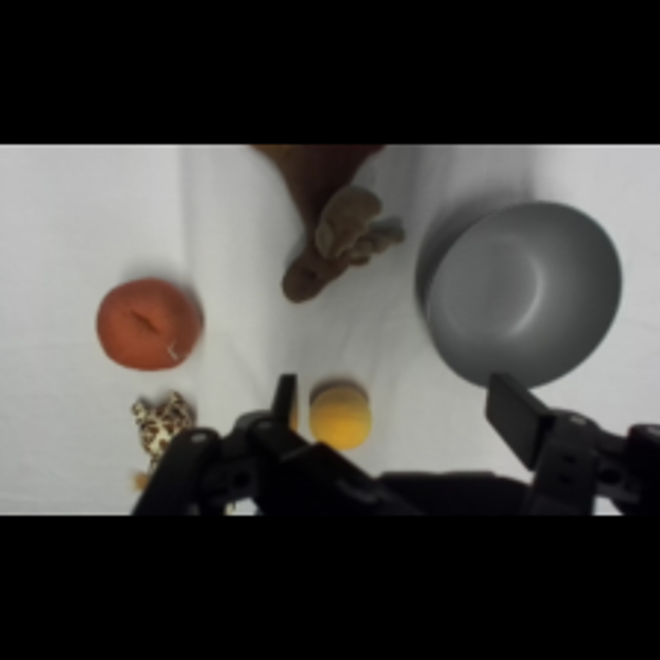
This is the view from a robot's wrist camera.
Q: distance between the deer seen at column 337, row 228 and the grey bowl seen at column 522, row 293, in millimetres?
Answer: 219 mm
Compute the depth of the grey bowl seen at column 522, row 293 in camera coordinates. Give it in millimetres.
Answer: 379 mm
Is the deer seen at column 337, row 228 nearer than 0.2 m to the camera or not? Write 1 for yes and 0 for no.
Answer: 0
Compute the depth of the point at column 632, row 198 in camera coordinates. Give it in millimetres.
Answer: 357 mm
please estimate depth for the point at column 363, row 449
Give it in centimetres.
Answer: 44.4 cm
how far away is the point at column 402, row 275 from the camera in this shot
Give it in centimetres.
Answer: 37.8 cm
